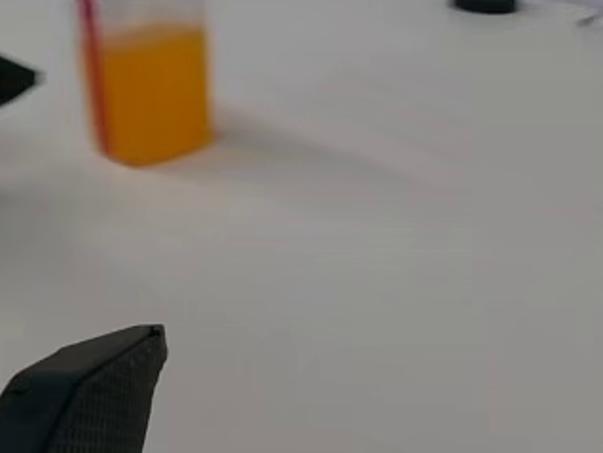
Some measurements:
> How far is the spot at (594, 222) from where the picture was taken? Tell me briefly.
Roughly 0.328 m from the viewpoint.
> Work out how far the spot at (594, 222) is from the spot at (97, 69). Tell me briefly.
Close to 0.242 m.
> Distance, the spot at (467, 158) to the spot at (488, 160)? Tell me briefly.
approx 0.011 m
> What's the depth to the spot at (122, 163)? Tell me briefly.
Close to 0.381 m.
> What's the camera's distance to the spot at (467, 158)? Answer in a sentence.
It's about 0.389 m away.
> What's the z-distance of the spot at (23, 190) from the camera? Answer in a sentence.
The depth is 0.351 m.
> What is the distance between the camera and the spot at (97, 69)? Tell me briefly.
0.366 m or so.
